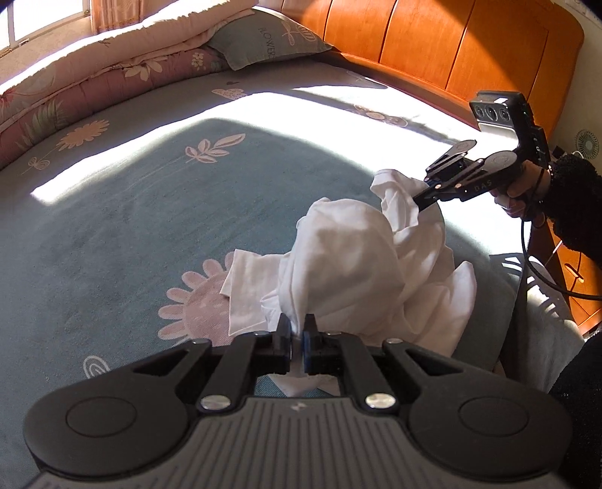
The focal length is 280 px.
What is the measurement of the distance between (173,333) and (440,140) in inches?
26.41

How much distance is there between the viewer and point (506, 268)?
354 millimetres

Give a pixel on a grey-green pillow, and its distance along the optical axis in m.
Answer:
(263, 38), 0.709 m

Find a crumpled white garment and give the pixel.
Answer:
[361,260]

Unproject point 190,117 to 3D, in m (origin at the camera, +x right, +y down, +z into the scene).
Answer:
(-0.235, -0.299, 0.528)

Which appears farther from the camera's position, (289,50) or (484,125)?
(289,50)

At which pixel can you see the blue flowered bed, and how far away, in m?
(113,211), 0.339 m

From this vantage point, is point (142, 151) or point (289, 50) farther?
point (289, 50)

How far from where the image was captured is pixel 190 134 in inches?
18.78

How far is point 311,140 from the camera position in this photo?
19.54 inches

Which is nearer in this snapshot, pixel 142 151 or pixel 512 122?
pixel 512 122

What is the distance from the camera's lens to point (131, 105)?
1.921 feet

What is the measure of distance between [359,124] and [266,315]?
49.5 cm

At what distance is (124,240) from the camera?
312 mm

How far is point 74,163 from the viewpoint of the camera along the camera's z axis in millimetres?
405

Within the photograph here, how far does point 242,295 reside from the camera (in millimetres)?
276

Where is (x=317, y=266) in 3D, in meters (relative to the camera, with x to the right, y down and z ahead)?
(0.010, 0.006, 0.142)

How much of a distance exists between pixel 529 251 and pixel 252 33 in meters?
0.972

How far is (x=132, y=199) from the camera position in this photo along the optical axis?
1.177 feet

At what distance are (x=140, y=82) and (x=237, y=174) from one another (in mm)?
569

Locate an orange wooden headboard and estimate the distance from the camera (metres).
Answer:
(433, 41), 0.625 metres

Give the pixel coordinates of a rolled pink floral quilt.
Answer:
(75, 94)
